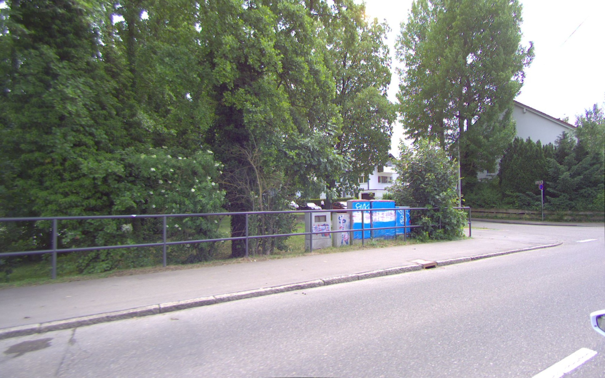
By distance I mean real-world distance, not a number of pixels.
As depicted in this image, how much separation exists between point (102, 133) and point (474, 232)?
1370cm

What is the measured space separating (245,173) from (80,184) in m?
4.74

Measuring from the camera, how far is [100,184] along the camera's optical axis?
6971 mm

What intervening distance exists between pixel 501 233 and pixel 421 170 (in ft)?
15.4

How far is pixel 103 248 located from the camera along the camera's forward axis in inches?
289

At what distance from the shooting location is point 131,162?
7782mm

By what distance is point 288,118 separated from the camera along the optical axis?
928cm

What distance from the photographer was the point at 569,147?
2315 cm

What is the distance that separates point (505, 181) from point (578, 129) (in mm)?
6795

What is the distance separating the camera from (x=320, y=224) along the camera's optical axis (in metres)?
9.61

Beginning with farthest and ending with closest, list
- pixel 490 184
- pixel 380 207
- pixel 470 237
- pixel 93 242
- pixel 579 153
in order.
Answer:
1. pixel 490 184
2. pixel 579 153
3. pixel 470 237
4. pixel 380 207
5. pixel 93 242

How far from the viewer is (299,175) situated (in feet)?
32.0

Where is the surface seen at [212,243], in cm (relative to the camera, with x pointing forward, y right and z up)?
(840, -251, -135)

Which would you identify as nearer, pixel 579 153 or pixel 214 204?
pixel 214 204

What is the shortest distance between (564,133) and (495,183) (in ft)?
20.6

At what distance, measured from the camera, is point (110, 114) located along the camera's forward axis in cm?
819

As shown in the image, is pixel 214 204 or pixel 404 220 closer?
pixel 214 204

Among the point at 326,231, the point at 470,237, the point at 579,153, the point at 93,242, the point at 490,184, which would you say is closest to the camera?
the point at 93,242

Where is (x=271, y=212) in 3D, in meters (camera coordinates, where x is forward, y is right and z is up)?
(8.91, -0.97, -0.60)

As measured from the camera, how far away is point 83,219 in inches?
274

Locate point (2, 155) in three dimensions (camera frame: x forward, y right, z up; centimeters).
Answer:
(1113, -1087, 125)

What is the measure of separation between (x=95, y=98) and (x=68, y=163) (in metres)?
1.62

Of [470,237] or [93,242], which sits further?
[470,237]
